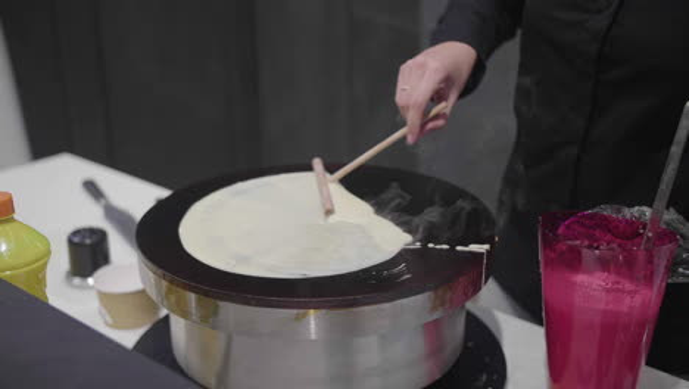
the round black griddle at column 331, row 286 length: 0.37 meters
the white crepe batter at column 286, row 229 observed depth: 1.28 meters
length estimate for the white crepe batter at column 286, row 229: 0.26 meters
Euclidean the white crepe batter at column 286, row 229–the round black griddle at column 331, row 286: 0.17 meters
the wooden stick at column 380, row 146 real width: 0.01 meters
